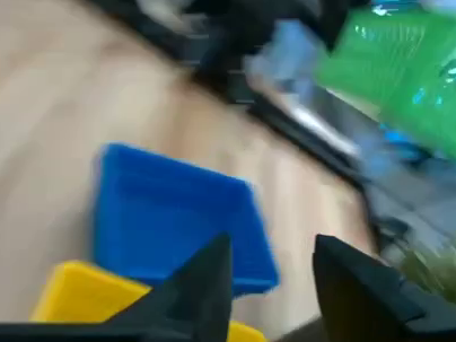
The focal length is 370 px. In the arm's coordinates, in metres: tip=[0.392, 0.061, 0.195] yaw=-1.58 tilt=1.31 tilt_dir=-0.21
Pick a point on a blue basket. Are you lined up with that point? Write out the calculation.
Blue basket: pixel (171, 203)
Going straight down, the gripper lands: below the picture
Gap right in the picture ≈ 0.035 m
Gap up in the picture ≈ 0.203 m
Picture right, in the arm's axes = (cos(yaw), sin(yaw)) = (cos(-1.58), sin(-1.58)) = (-0.009, -1.000)
Picture up, in the arm's axes = (-sin(yaw), cos(yaw)) = (1.000, -0.009)
Move = gap right · picture right + gap up · picture up = 0.035 · (-0.009, -1.000) + 0.203 · (1.000, -0.009) = (0.203, -0.037) m
New position = tip + move = (0.392, 0.061) + (0.203, -0.037) = (0.595, 0.024) m
Distance to move = √(0.203² + (-0.037)²) = 0.206 m
Lined up (within 0.02 m)? 0.206 ≥ 0.02, so no
